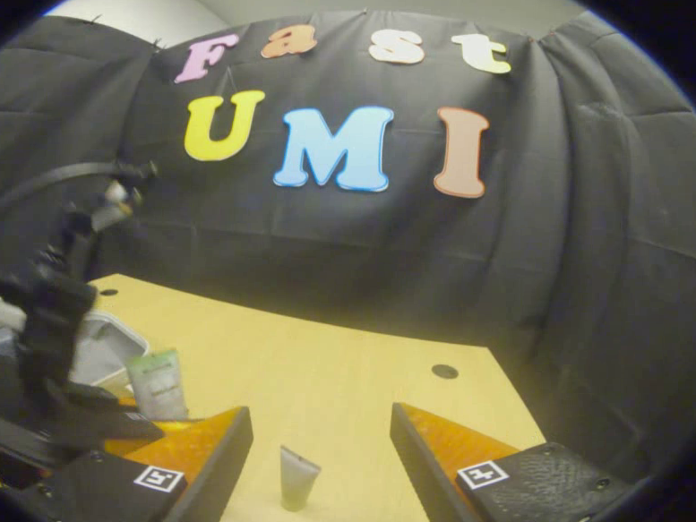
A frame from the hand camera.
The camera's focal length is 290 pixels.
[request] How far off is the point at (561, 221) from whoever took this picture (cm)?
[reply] 63.1 cm
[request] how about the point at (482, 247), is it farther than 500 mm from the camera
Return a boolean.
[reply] True
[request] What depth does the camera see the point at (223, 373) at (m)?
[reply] 0.383 m
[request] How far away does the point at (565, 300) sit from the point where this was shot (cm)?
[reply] 58.2 cm
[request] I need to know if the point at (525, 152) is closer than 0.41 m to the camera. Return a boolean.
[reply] False
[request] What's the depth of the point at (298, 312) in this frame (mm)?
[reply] 786 mm
